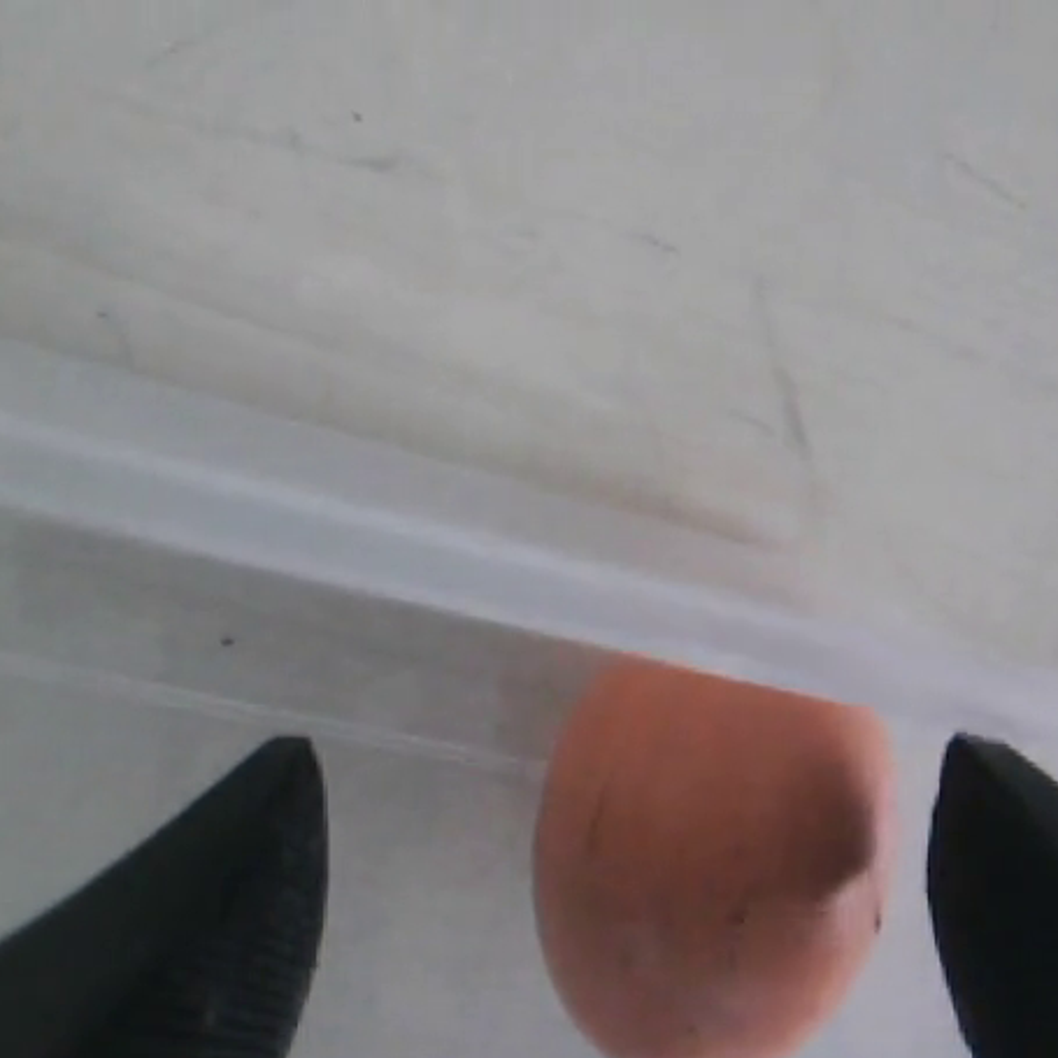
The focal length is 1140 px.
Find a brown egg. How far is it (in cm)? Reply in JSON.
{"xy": [710, 859], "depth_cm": 12.2}
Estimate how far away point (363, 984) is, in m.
0.166
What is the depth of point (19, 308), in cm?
13.8
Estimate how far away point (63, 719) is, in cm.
15.0
